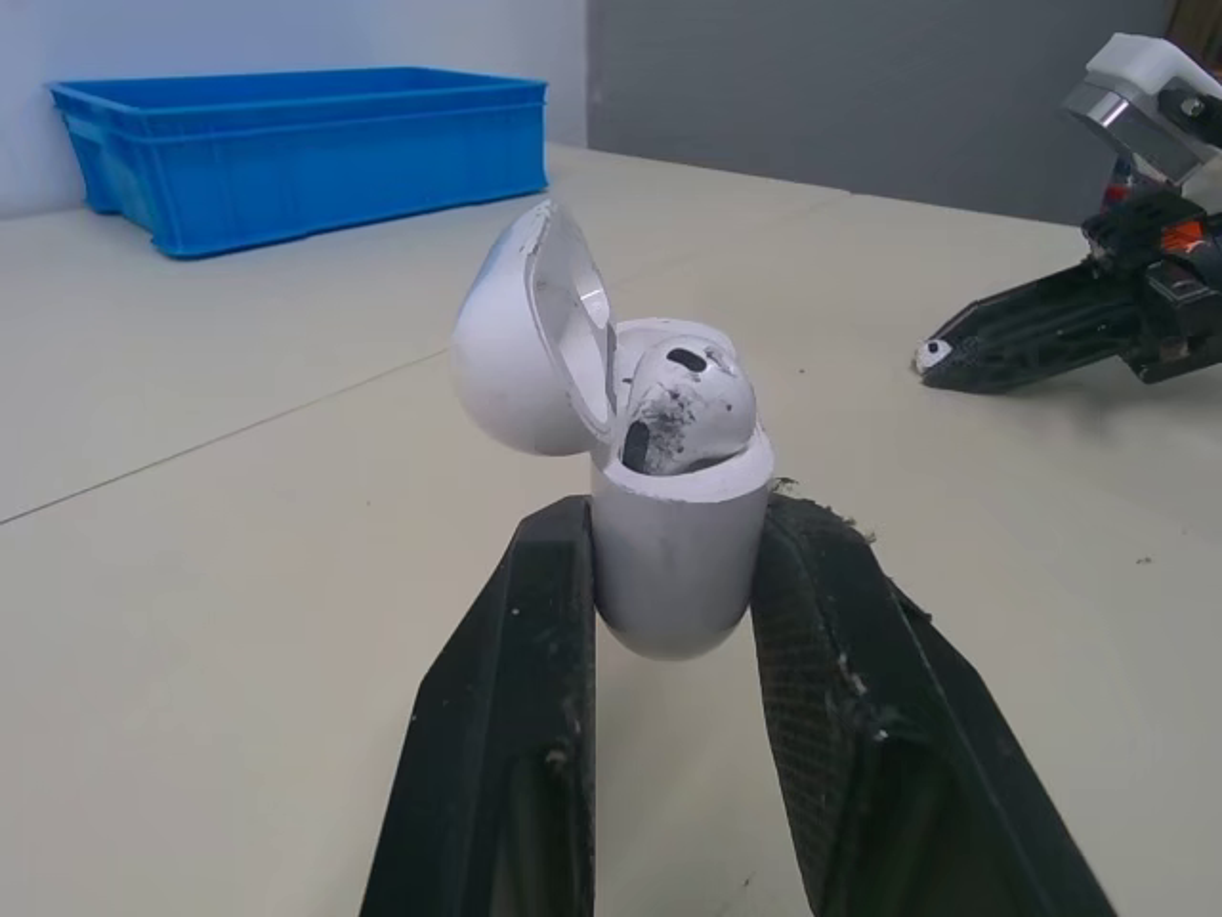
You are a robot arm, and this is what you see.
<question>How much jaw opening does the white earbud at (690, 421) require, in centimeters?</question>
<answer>1.3 centimeters</answer>
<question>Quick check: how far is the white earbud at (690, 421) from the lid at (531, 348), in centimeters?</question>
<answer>1.8 centimeters</answer>
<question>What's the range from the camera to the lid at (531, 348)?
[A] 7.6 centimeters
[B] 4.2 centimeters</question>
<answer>A</answer>
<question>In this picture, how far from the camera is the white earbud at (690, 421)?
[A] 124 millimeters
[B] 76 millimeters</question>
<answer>B</answer>
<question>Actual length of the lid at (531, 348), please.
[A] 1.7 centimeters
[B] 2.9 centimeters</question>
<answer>B</answer>
